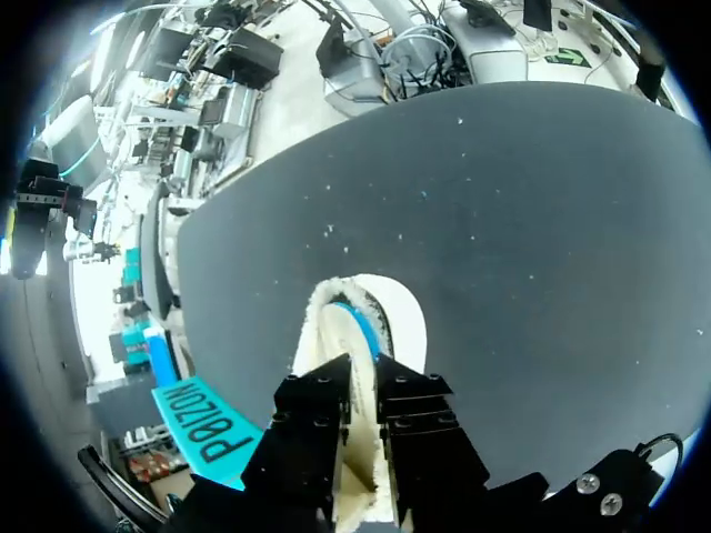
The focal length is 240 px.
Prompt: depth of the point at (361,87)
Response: I'd say 0.685 metres.

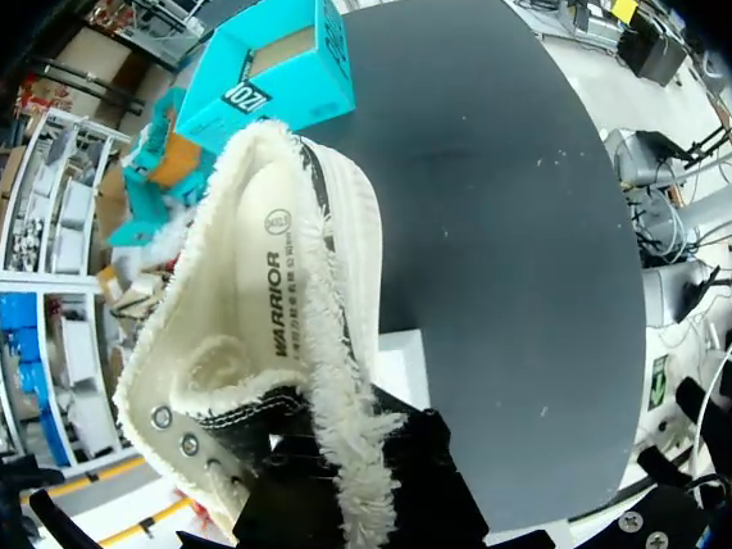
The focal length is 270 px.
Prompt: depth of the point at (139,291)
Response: I'd say 1.186 metres.

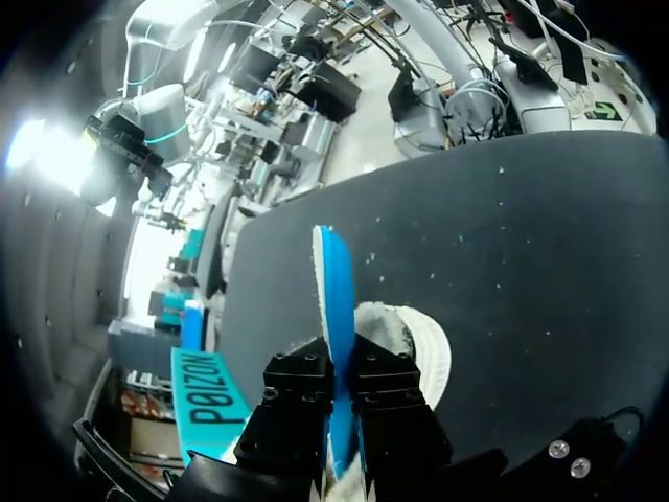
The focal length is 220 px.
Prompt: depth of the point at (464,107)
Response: I'd say 0.651 metres.

